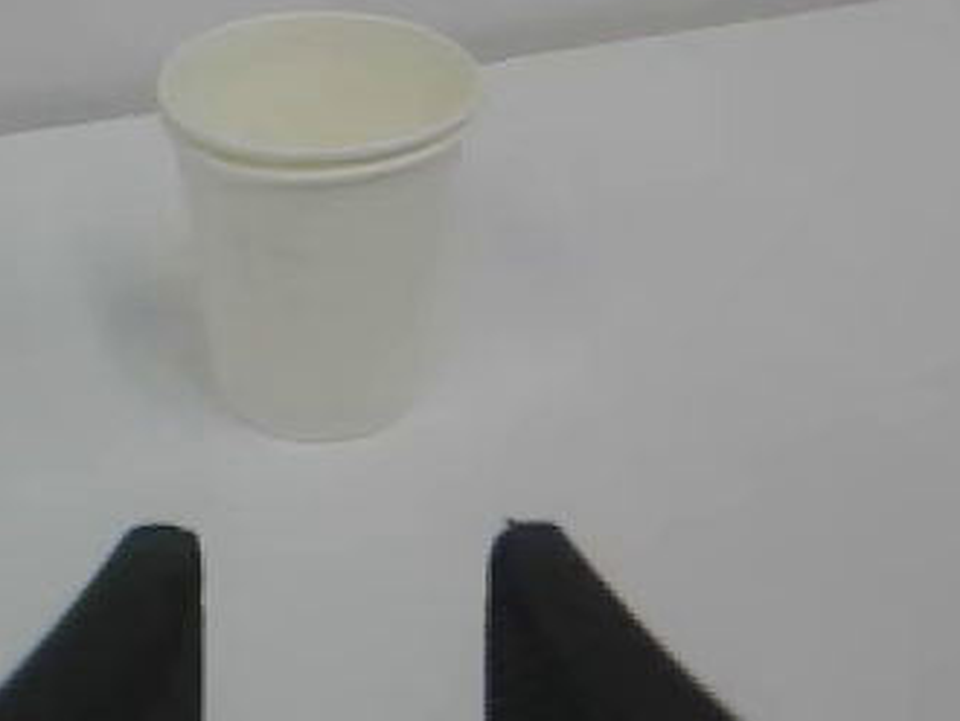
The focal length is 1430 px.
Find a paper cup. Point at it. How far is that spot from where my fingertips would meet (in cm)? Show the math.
Where the fingertips would meet: at (347, 630), depth: about 12.0 cm
Paper cup: at (315, 228), depth: about 30.5 cm
Ahead = object depth - fingertip depth = 30.5 - 12.0 = 18.5 cm
Right of the fingertips: about -0.3 cm
Down from the fingertips: about -3.7 cm
Total distance = sqrt(ahead^2 + right^2 + down^2) = sqrt(18.5^2 + (-0.3)^2 + (-3.7)^2) = 18.9 cm
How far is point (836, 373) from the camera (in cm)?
36.9
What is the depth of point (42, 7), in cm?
48.4
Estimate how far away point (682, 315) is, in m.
0.391
